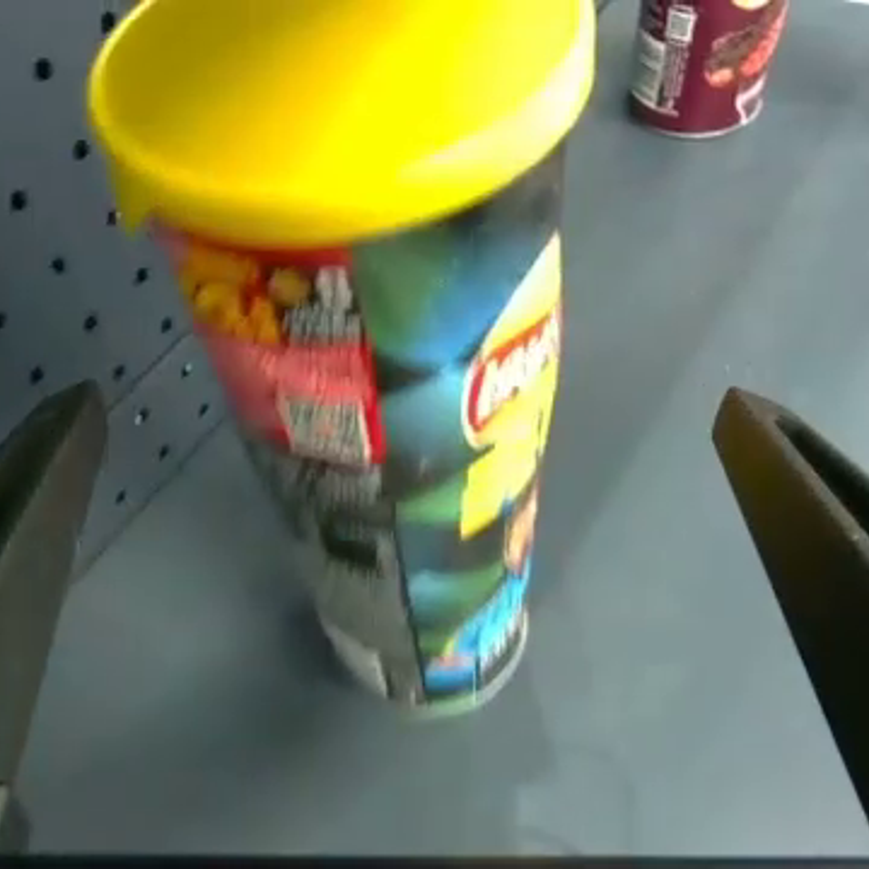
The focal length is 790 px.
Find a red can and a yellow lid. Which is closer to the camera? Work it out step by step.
Red can: at (708, 39), depth ≈ 36.3 cm
Yellow lid: at (312, 121), depth ≈ 9.9 cm
Compare the depths: 9.9 < 36.3
Closer to the camera: yellow lid
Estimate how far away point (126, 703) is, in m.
0.28
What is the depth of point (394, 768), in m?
0.25
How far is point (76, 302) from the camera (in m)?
0.27
